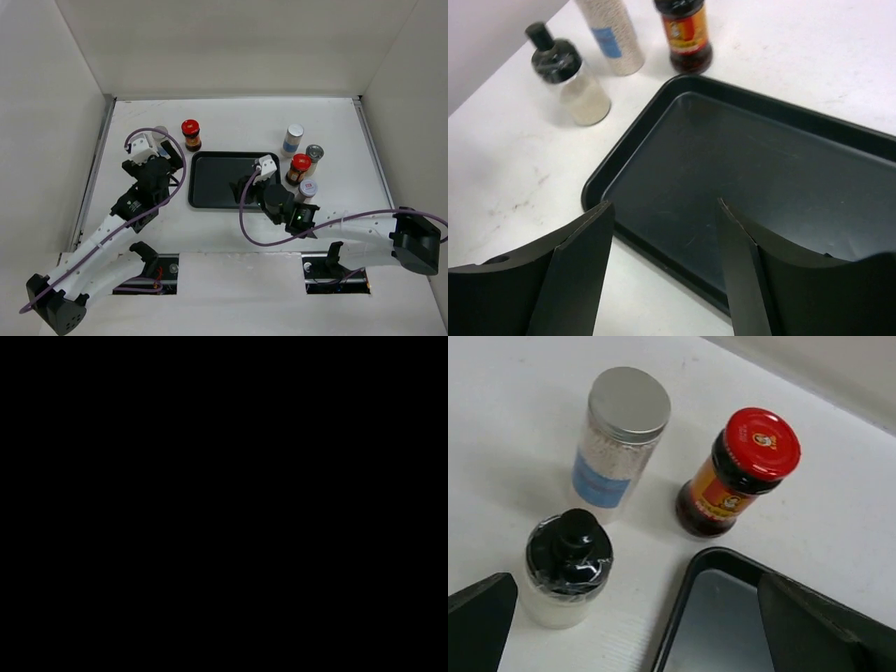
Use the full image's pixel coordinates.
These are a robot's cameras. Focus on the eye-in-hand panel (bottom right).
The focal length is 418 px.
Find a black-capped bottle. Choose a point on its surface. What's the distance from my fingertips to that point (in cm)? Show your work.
Where the fingertips would meet: at (635, 583), depth: about 14.9 cm
Black-capped bottle: at (568, 568), depth: about 26.5 cm
Forward = object depth - fingertip depth = 26.5 - 14.9 = 11.6 cm
Right of the fingertips: about -4.6 cm
Down from the fingertips: about 0.4 cm
Total distance = sqrt(forward^2 + right^2 + down^2) = sqrt(11.6^2 + (-4.6)^2 + 0.4^2) = 12.5 cm
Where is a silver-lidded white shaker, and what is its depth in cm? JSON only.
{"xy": [625, 434], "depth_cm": 28.5}
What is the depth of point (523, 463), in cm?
41.4
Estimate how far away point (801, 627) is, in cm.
10.8
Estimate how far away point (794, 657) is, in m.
0.114
